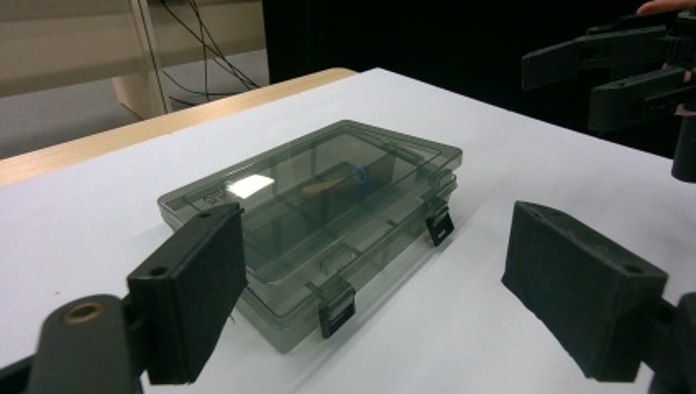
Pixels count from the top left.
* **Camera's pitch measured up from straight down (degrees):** 53 deg
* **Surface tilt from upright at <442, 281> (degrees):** 90 deg
